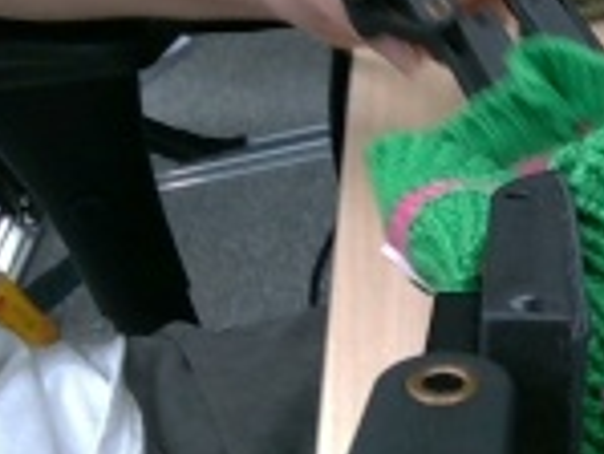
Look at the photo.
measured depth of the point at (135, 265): 0.59m.
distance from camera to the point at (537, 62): 0.18m.
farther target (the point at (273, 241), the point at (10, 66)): The point at (273, 241).
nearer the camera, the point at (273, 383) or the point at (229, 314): The point at (273, 383).
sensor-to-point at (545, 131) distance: 0.18m.
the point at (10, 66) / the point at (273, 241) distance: 0.87m.
